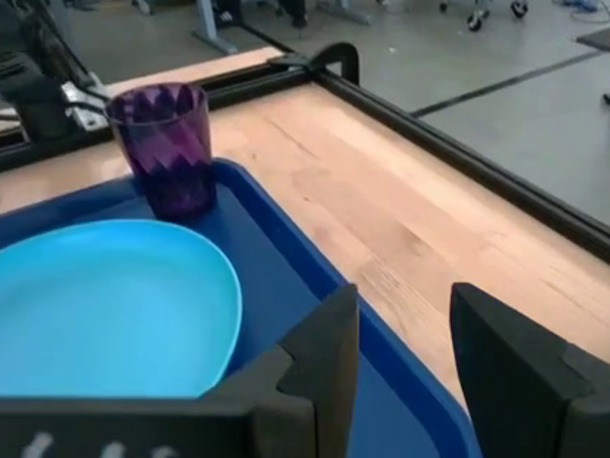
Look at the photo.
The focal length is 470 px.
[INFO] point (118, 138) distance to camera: 42.0 centimetres
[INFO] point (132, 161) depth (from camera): 43.1 centimetres
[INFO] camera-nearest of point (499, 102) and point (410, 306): point (410, 306)
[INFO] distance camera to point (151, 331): 37.2 centimetres
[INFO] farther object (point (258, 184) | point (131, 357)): point (258, 184)
